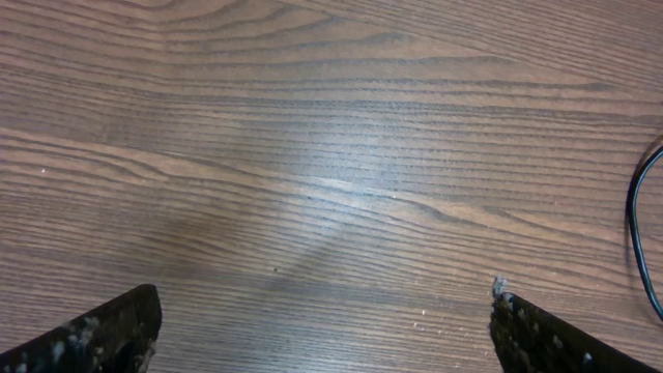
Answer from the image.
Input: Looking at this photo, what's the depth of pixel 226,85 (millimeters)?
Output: 234 millimeters, roughly.
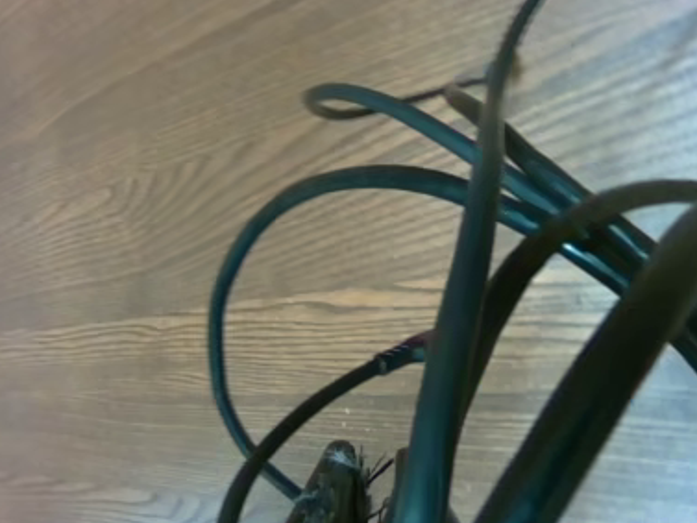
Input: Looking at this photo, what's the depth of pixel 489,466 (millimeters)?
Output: 361 millimeters, roughly.
